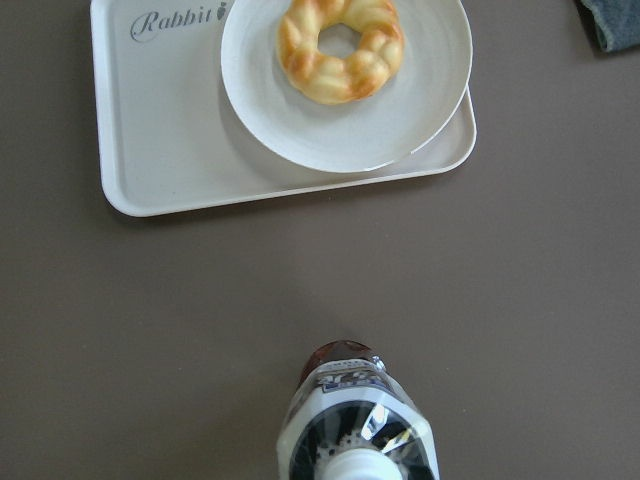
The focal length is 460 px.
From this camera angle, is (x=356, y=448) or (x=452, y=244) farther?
(x=452, y=244)

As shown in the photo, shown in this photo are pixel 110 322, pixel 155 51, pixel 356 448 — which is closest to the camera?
pixel 356 448

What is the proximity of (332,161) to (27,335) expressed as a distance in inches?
11.27

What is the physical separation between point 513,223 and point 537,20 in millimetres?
178

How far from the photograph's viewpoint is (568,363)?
354mm

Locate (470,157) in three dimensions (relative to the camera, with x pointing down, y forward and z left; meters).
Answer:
(-0.067, 0.380, -0.123)

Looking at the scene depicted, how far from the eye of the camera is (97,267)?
1.251 feet

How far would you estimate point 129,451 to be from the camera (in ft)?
1.18

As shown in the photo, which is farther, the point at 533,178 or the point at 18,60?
the point at 18,60

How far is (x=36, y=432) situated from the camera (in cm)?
36.5

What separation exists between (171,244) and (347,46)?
22.2 centimetres

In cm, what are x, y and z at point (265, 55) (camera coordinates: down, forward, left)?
(-15.6, 39.4, 4.8)

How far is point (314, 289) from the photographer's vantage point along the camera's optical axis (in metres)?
0.37

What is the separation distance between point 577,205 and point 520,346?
12.2 centimetres

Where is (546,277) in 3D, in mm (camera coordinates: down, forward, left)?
(31, 364, -177)

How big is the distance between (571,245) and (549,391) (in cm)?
11.5

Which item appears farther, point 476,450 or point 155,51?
point 155,51

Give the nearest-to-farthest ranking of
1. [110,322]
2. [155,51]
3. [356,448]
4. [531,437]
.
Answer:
[356,448] < [531,437] < [110,322] < [155,51]

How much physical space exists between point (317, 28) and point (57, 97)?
0.23 m

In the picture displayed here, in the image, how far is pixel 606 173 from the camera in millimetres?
373

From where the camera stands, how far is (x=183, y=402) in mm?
363

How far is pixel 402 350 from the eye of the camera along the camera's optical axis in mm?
361

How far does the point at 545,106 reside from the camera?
38.3cm
